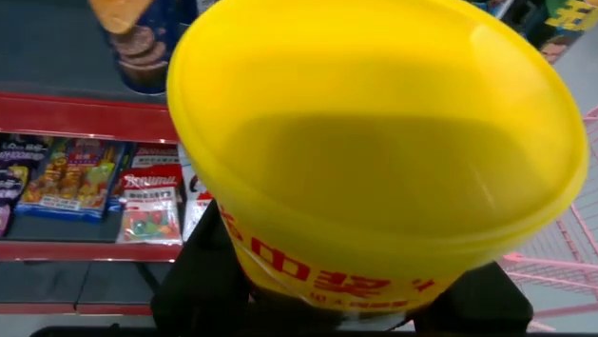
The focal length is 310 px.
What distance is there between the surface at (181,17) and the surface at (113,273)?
37.5 inches
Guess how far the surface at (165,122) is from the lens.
12.4 inches
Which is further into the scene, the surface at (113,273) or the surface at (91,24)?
The surface at (113,273)
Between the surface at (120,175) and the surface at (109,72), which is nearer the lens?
The surface at (109,72)
